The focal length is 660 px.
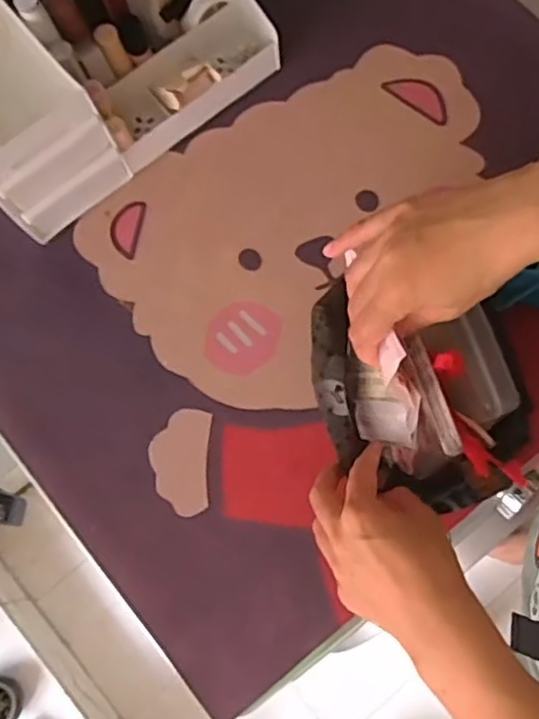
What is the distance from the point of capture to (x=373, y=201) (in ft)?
1.819

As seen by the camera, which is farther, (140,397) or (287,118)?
(287,118)

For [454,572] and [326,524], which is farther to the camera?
[326,524]

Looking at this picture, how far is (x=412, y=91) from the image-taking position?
570 millimetres

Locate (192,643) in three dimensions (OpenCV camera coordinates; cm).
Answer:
(-5.4, 20.8, 47.3)

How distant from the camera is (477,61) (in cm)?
55.8

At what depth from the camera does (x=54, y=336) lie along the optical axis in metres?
0.554

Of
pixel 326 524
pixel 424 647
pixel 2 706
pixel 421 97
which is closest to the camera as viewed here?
pixel 424 647

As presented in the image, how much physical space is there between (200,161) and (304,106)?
101mm

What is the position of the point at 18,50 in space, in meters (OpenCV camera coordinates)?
(-0.182, -0.227, 0.528)

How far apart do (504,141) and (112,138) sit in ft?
1.043

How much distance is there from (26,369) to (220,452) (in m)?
0.169

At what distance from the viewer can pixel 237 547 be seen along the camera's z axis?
49.0cm

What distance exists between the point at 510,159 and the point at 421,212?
0.732 ft

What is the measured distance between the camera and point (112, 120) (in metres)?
0.536

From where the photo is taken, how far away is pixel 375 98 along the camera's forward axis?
1.884 feet

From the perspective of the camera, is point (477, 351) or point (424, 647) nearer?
point (424, 647)

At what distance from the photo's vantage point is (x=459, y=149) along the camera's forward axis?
553 mm

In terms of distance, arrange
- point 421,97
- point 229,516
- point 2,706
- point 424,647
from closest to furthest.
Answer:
1. point 424,647
2. point 229,516
3. point 421,97
4. point 2,706

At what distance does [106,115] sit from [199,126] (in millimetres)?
83

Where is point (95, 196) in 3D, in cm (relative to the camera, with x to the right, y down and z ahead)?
(-13.9, -13.2, 57.2)

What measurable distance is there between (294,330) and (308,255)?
66mm

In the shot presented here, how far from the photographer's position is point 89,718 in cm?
111.0
